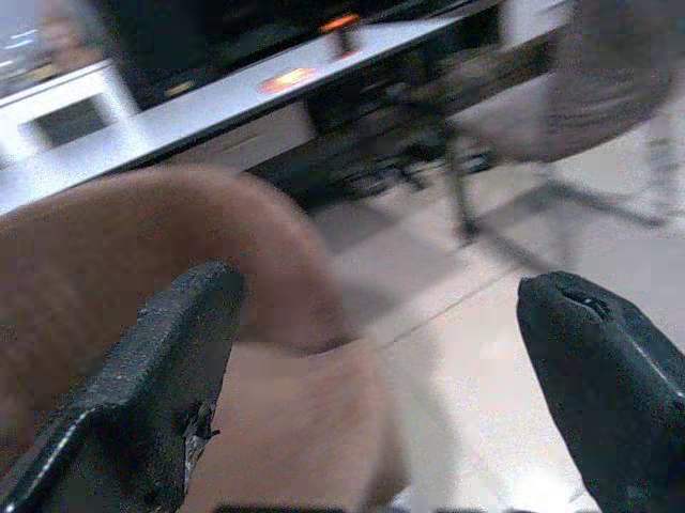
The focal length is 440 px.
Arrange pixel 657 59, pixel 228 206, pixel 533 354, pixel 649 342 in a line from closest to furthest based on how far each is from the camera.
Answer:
pixel 649 342
pixel 533 354
pixel 228 206
pixel 657 59

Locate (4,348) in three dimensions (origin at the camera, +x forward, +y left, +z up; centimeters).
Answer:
(73.1, 57.8, -15.6)

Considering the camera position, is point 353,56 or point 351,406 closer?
point 351,406

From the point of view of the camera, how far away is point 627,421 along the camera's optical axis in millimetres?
66

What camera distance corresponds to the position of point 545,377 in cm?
9.1

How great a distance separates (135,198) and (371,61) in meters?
0.61

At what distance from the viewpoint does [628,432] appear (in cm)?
6.6

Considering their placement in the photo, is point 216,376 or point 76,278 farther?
point 76,278

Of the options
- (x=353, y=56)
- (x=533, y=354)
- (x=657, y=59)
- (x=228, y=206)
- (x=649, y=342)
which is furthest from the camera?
(x=353, y=56)

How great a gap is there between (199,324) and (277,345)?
74.6 cm

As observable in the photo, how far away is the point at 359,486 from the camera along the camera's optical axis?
0.56 metres

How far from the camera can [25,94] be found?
4.075 feet

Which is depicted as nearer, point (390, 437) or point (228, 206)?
point (390, 437)

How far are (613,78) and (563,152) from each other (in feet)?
0.58

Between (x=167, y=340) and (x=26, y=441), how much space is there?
897mm

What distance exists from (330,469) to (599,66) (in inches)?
35.73

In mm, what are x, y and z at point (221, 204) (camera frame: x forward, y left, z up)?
(767, 222, 92)

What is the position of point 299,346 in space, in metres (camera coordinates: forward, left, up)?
(0.766, 0.084, -0.158)

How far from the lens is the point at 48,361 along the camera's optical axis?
756 millimetres

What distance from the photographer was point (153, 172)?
84.6cm

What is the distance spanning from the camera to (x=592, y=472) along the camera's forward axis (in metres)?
0.08

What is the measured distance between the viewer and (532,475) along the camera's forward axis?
2.771ft

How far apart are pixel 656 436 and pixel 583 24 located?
0.99 meters
